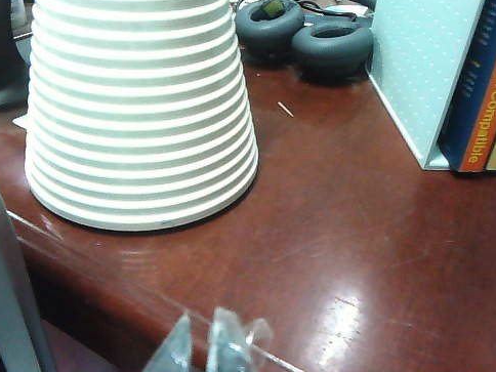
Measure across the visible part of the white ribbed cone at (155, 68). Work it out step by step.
Real span ≈ 13.3 cm
Edges: (29, 68), (241, 68)
Span in the image = 241 − 29 = 212 px
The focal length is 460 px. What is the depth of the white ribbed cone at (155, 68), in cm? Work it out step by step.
Distance from the camera = focal length × real span / span in the image = 460 × 13.3 / 212 = 28.9 cm
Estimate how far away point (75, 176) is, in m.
0.291
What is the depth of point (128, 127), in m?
0.274
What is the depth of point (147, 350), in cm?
24.9
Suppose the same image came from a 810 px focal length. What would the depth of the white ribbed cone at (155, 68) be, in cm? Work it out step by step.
Distance from the camera = focal length × real span / span in the image = 810 × 13.3 / 212 = 50.8 cm
